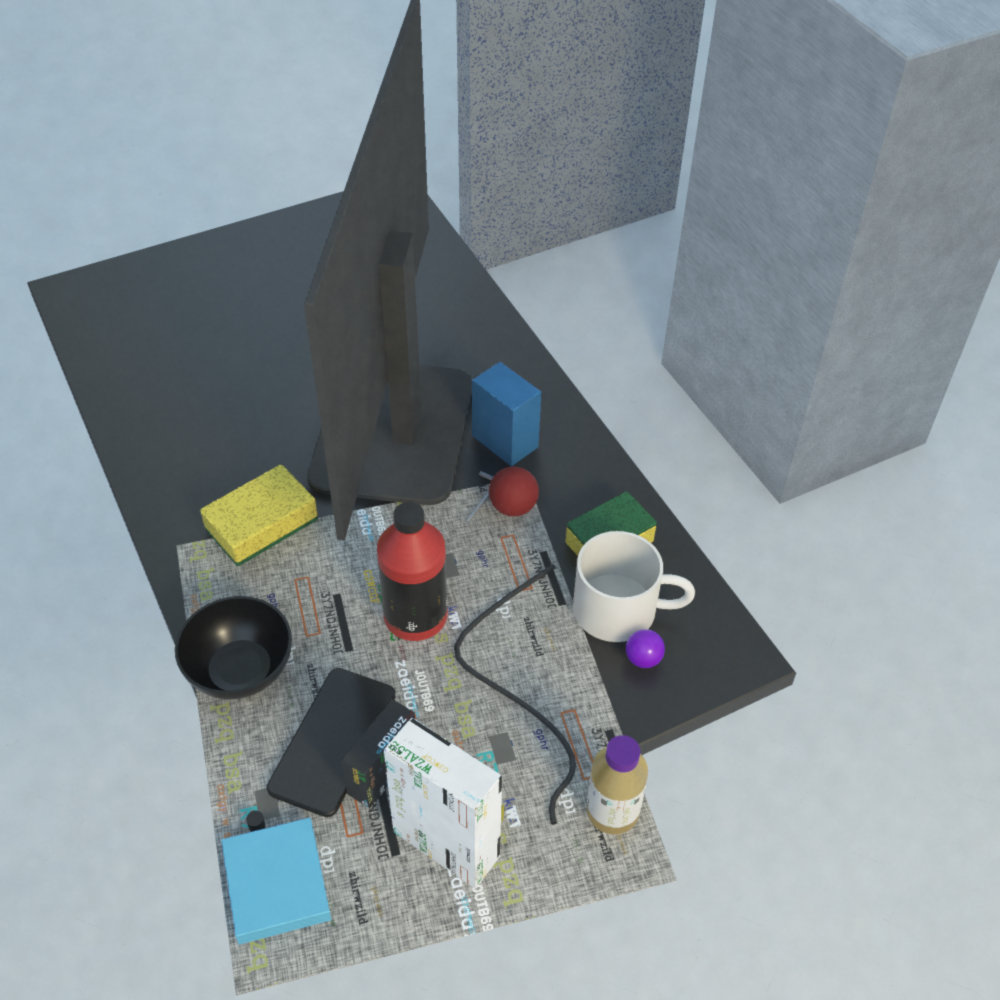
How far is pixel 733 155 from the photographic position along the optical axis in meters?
2.32

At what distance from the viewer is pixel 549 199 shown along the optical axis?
3.01m

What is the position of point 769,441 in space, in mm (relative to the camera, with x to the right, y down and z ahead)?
(548, -119, 2554)

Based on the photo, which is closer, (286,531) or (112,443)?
(286,531)

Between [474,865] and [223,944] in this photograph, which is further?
[223,944]

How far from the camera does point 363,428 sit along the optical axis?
1.31m

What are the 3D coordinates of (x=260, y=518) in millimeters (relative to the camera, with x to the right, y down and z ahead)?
(-263, 20, 1382)

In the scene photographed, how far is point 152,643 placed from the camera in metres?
2.37

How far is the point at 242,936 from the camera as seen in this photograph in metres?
1.10

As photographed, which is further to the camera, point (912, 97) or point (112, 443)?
point (912, 97)

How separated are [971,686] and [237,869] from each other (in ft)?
5.35

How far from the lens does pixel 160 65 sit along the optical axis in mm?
3649

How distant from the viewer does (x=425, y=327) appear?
64.62 inches

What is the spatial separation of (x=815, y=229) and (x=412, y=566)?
124.8 cm

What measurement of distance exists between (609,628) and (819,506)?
1413 millimetres

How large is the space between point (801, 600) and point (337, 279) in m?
1.58

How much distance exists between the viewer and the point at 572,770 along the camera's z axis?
122.3 cm
